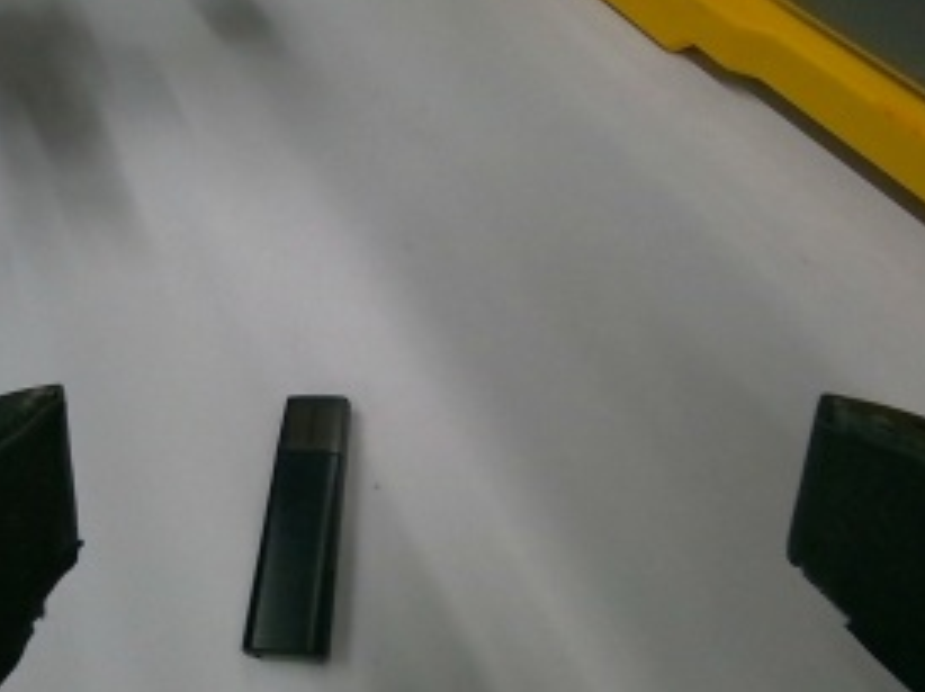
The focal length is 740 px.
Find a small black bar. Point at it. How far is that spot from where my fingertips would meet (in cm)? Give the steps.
Where the fingertips would meet: at (414, 396), depth: about 11.2 cm
Small black bar: at (292, 602), depth: about 15.3 cm
Forward = object depth - fingertip depth = 15.3 - 11.2 = 4.1 cm
Right of the fingertips: about -2.2 cm
Down from the fingertips: about 4.5 cm
Distance = sqrt(forward^2 + right^2 + down^2) = sqrt(4.1^2 + (-2.2)^2 + 4.5^2) = 6.5 cm
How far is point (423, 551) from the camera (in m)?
0.164
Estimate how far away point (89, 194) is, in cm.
24.6
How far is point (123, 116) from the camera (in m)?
0.265
